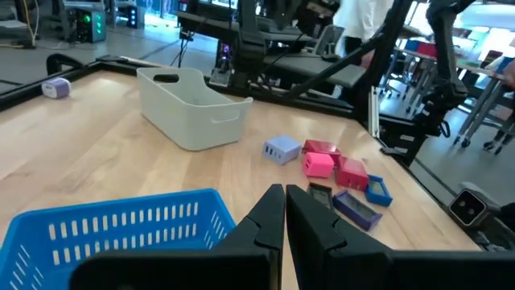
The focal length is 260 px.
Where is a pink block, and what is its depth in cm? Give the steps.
Position in the image: (317, 161)
Edge pixels: (302, 164), (333, 166)
Size in pixels = √((333 − 302)² + (166 − 164)²) = 31 px
Real size ≈ 5.1 cm
Depth = focal length × real size ÷ size in pixels = 260 × 5.1 ÷ 31 = 42.8 cm
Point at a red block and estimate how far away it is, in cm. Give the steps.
Position in the image: (351, 172)
Edge pixels: (337, 170), (367, 177)
Size in pixels = √((367 − 337)² + (177 − 170)²) = 31 px
Real size ≈ 4.9 cm
Depth = focal length × real size ÷ size in pixels = 260 × 4.9 ÷ 31 = 41.1 cm
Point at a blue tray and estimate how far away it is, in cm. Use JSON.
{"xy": [181, 221], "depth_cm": 25.6}
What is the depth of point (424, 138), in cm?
81.8
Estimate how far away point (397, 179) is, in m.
0.50
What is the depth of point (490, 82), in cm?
340.6
